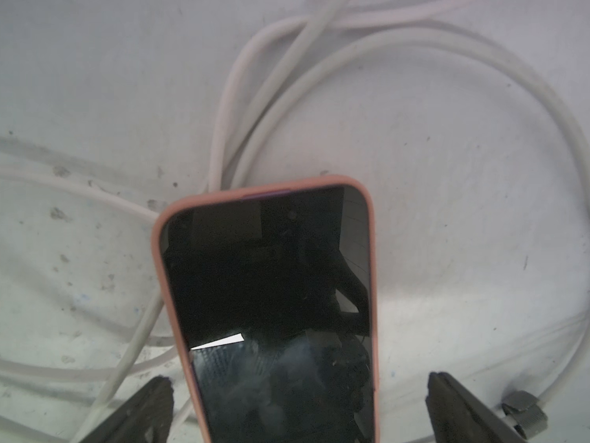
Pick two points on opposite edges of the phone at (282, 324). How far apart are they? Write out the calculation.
True span ≈ 7.3 cm
Edges: (172, 328), (376, 322)
Span in the image = √((376 - 172)² + (328 - 322)²) = 204 px
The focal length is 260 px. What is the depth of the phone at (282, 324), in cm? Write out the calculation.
Depth = focal length × true span / span in the image = 260 × 7.3 / 204 = 9.3 cm
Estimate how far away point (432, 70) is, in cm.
9.2
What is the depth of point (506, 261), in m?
0.12
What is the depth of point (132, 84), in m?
0.08
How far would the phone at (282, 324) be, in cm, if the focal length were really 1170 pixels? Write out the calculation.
Depth = focal length × true span / span in the image = 1170 × 7.3 / 204 = 41.9 cm
